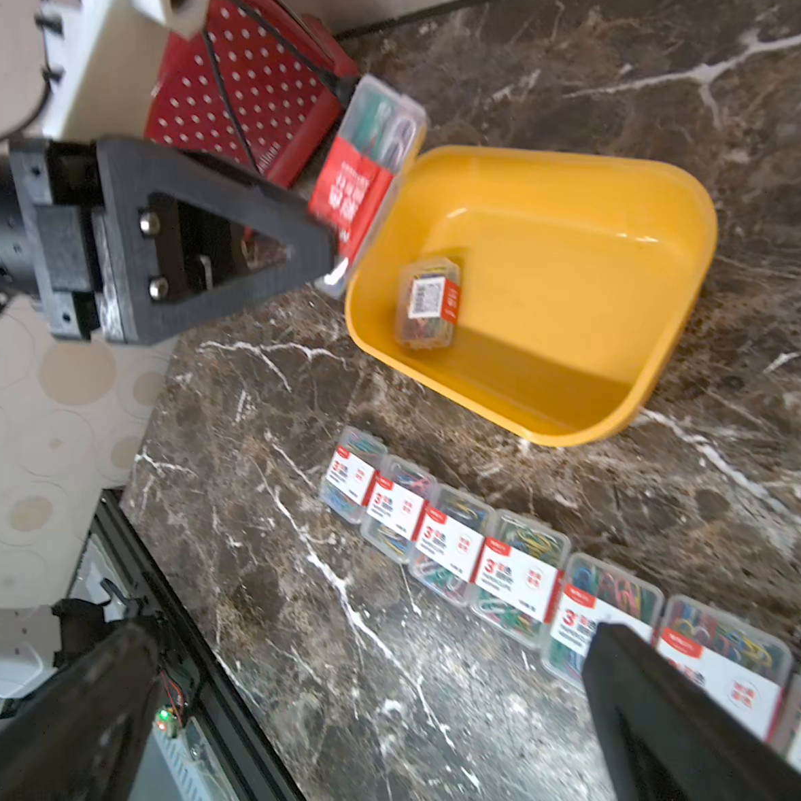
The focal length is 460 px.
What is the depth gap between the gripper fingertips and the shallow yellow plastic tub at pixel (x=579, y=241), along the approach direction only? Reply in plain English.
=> Roughly 0.286 m ahead of the tips.
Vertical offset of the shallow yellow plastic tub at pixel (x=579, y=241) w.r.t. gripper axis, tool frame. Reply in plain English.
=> Just 0.029 m up.
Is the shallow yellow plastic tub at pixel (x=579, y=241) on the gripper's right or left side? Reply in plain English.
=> Going by the photo, right.
